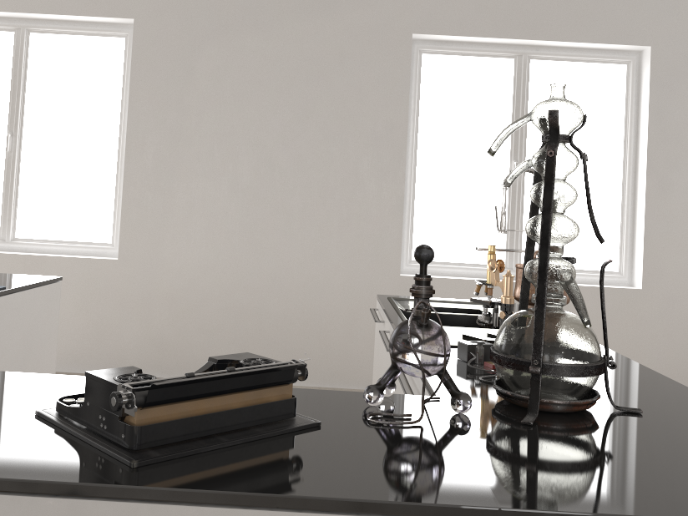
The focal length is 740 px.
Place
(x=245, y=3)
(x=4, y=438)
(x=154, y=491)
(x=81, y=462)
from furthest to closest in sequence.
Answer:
1. (x=245, y=3)
2. (x=4, y=438)
3. (x=81, y=462)
4. (x=154, y=491)

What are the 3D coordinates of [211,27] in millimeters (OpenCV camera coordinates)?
(-971, -1690, 5255)

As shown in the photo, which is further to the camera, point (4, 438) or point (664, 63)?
point (664, 63)

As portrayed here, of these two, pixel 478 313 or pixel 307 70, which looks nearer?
pixel 478 313

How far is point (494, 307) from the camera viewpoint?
7.41 feet

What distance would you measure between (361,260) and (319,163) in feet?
2.54

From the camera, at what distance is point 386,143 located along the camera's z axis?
5.33m

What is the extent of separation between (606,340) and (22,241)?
195 inches

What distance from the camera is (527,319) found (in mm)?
1618

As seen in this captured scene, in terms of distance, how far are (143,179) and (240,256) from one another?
0.91 m

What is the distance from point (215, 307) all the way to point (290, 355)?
0.64m

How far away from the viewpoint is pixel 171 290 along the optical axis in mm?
5367

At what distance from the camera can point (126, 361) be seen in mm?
5395

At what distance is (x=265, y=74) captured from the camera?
528 centimetres

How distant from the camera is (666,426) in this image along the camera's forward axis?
56.4 inches

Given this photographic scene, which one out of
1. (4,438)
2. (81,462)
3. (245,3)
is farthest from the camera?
(245,3)

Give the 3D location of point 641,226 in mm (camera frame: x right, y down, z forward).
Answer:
(2171, -233, 5450)

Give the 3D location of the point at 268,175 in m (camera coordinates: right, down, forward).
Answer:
(-0.55, -0.60, 5.33)

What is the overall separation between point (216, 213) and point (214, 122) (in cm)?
67

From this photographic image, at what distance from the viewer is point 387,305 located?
3050 mm

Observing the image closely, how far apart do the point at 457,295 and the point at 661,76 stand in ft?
7.19

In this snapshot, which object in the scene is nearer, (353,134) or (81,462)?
(81,462)

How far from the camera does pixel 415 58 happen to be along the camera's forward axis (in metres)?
5.45
